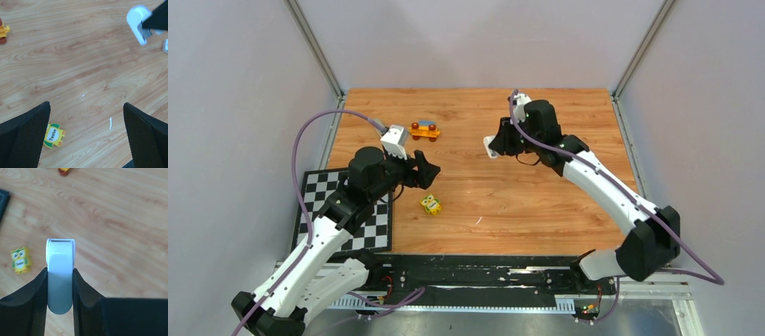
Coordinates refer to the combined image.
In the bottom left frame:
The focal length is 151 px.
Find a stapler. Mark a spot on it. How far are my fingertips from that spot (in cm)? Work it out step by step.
Where the fingertips would meet: at (61, 271), depth ≈ 14.9 cm
Stapler: at (60, 255), depth ≈ 13.0 cm
Ahead = object depth - fingertip depth = 13.0 - 14.9 = -1.9 cm
Right of the fingertips ≈ 0.0 cm
Down from the fingertips ≈ -1.6 cm
Straight-line distance = sqrt(ahead^2 + right^2 + down^2) = sqrt((-1.9)^2 + 0.0^2 + (-1.6)^2) = 2.5 cm
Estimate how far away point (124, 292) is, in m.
0.325
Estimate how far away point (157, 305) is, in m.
0.033
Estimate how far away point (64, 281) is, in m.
0.128
